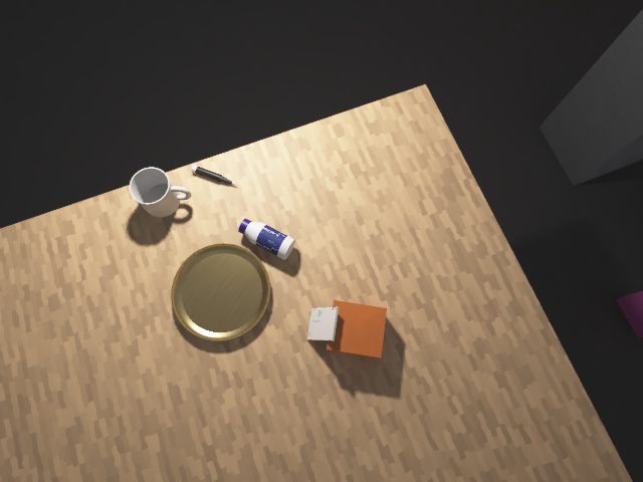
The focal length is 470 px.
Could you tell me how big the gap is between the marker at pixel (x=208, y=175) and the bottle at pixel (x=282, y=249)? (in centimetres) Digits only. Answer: 8
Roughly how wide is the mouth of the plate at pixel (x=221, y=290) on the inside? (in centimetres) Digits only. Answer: 18
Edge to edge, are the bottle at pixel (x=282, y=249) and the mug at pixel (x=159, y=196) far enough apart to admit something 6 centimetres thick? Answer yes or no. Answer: yes
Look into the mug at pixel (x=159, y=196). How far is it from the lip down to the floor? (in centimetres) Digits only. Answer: 7
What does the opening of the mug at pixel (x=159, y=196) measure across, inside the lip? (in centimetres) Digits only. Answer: 7
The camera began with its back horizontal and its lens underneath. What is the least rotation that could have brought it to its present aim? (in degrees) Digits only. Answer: 16
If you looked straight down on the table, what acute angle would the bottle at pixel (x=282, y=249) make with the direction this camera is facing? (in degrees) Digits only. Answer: 63
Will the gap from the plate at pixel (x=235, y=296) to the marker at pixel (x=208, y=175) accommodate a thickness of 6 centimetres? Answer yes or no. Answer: yes
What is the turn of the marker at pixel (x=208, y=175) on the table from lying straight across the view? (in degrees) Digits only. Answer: 21
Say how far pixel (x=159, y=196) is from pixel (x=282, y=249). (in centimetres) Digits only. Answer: 28
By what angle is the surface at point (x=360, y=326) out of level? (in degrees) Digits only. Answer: 0
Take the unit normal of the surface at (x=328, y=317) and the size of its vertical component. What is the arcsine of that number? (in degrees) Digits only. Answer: 35
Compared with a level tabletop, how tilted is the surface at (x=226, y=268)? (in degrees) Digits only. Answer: 0
